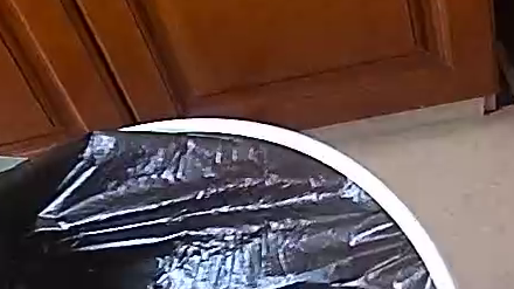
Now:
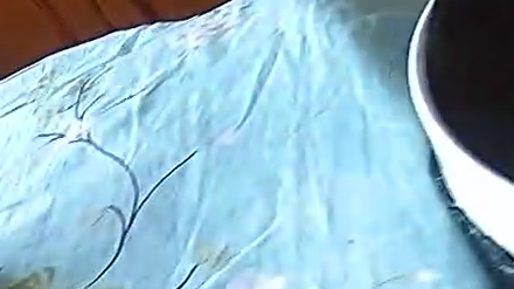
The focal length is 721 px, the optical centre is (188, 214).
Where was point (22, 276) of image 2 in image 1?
out of view
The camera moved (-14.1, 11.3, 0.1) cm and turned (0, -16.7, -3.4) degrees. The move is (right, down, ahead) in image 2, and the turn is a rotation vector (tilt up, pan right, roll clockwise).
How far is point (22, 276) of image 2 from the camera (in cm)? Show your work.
Match in image 1: out of view, so can't triangulate
Estimated depth ≈ 31.9 cm
